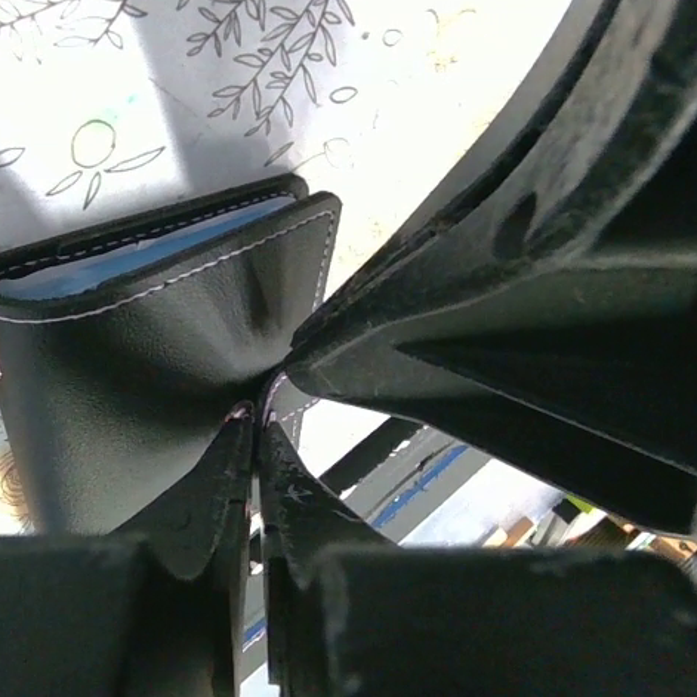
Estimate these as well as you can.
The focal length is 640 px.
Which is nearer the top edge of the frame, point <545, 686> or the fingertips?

the fingertips

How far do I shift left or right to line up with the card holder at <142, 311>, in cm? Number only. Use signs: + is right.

-1.8

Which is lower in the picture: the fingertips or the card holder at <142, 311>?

the fingertips

